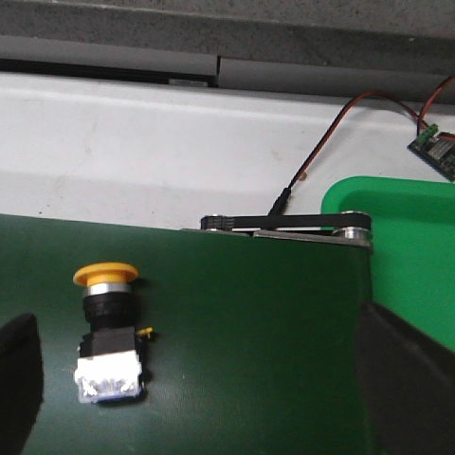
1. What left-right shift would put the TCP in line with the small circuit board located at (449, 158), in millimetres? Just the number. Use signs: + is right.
+216
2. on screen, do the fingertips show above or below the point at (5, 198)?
Below
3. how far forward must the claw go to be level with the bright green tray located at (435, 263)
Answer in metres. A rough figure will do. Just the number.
0.23
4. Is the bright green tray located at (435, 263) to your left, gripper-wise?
No
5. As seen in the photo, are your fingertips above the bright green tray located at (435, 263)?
No
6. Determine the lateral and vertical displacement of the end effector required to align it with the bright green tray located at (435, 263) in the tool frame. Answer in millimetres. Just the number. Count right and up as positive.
(+187, -90)
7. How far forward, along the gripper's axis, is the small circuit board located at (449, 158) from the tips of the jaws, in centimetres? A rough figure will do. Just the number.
29
